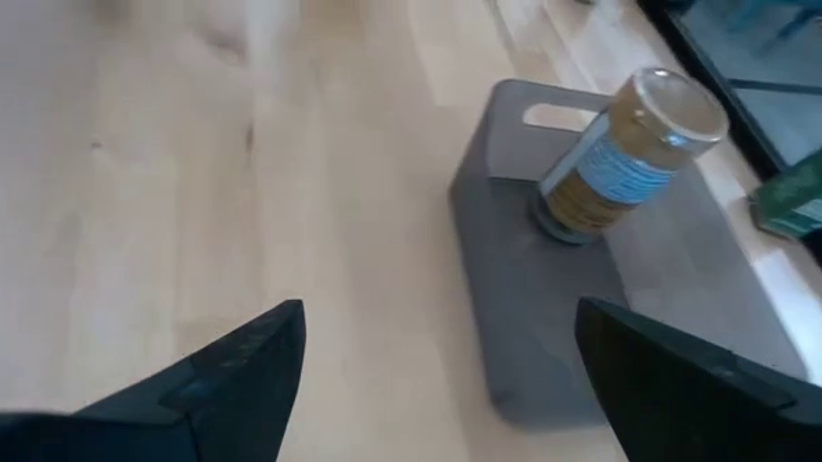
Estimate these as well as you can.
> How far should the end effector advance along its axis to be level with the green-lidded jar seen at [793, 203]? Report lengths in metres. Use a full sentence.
The forward distance from the fingertips along the gripper's pointing direction to the green-lidded jar seen at [793, 203] is 0.272 m.
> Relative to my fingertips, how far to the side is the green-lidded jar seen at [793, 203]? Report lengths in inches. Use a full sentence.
The arm's lateral step to align the jaws with the green-lidded jar seen at [793, 203] is 12.8 in right.
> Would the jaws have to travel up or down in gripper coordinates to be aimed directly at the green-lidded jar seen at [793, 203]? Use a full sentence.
For pointing at the green-lidded jar seen at [793, 203], the required vertical shift in the gripper's frame is down.
